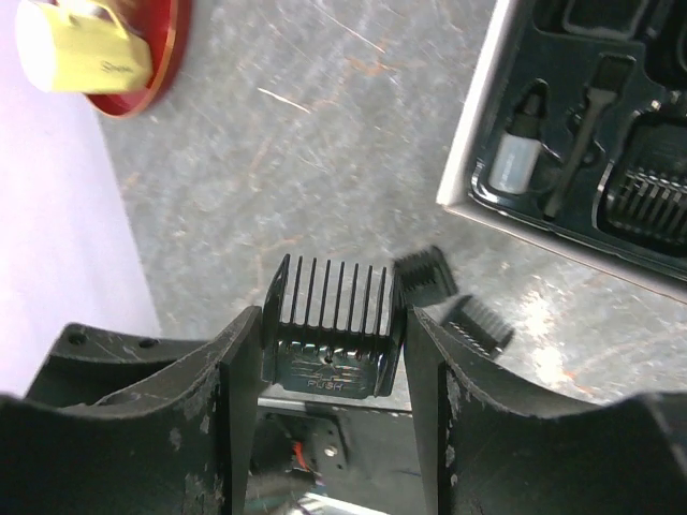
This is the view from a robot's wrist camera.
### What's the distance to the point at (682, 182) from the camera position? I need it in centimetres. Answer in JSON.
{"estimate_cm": 19.7}

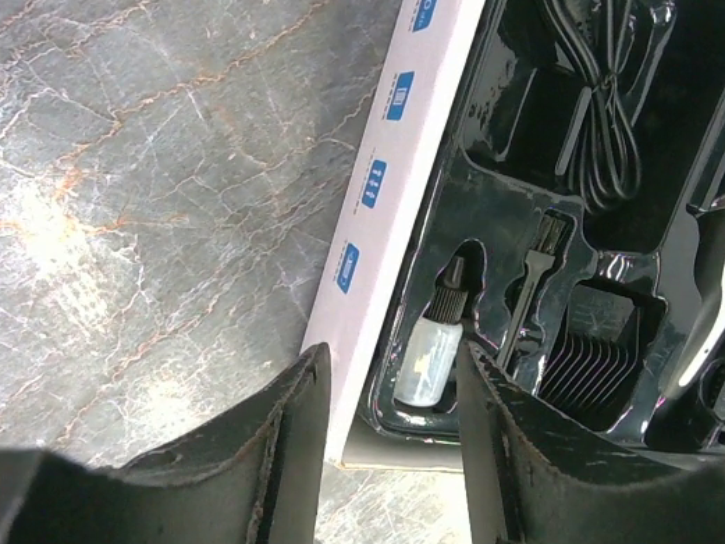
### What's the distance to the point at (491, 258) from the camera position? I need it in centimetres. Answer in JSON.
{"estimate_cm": 18.0}

